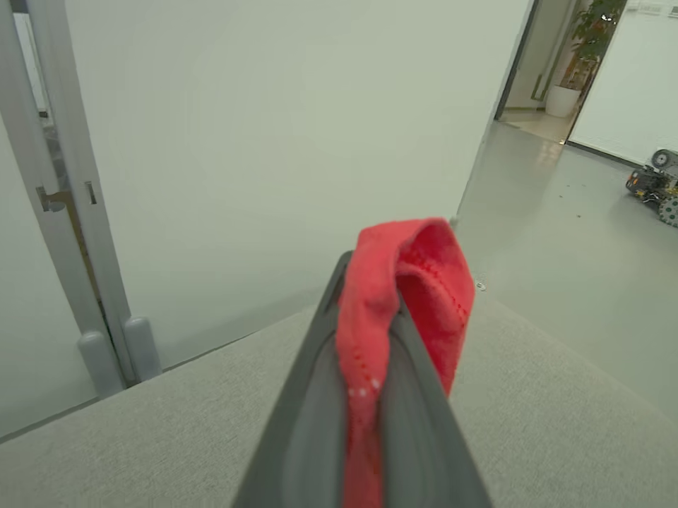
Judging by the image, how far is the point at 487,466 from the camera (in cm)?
36.4

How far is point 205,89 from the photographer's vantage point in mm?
508

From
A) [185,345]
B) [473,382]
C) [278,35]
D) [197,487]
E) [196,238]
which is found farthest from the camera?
[185,345]

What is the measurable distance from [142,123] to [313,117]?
0.293 meters

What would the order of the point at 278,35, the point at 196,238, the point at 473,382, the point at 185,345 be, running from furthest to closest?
the point at 185,345
the point at 196,238
the point at 278,35
the point at 473,382

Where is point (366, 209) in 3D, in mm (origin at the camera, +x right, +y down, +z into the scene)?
(74, -115, 882)

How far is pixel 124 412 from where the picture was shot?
0.366m

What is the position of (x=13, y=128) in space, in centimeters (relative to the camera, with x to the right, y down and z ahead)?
(-38.6, -14.9, 39.9)

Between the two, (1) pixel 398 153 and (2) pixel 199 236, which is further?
(1) pixel 398 153

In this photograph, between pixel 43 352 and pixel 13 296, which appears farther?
pixel 43 352

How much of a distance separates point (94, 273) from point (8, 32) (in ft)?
1.115

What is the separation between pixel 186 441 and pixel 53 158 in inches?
15.34

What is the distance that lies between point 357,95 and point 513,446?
25.04 inches

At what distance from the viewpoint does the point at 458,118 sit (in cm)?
92.5

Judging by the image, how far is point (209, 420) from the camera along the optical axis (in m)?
0.365

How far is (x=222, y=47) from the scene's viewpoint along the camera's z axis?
49.1 centimetres

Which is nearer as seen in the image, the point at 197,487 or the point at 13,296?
the point at 197,487

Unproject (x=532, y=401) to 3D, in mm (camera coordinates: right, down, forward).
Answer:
(258, 197, 449)

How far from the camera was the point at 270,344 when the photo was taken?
475mm

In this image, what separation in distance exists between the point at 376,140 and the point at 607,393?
0.633m

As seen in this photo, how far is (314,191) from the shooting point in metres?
0.742

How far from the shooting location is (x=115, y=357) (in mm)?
647

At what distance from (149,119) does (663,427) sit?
85.5cm
